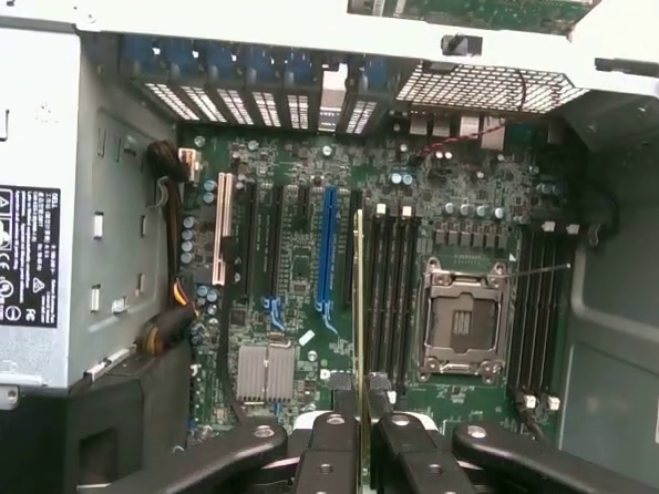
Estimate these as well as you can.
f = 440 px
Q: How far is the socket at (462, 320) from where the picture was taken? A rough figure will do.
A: 36cm
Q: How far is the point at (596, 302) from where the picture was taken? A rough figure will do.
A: 34cm
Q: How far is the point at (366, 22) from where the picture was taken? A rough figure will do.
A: 20cm
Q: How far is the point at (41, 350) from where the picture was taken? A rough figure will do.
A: 20cm
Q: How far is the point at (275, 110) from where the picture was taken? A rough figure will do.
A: 29cm
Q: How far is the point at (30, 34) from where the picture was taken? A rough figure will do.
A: 20cm
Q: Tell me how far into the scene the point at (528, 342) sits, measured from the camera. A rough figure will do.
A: 36cm
